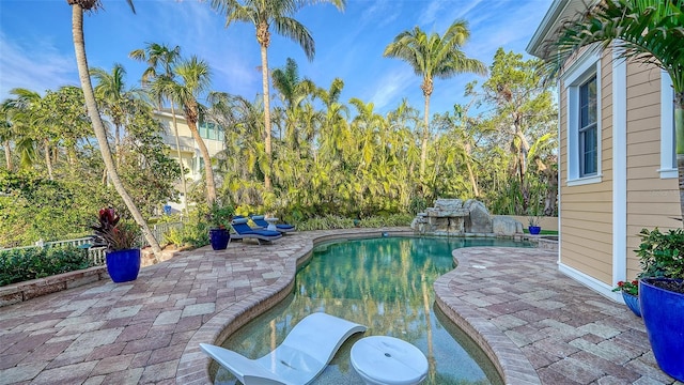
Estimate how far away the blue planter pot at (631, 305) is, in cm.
333.0
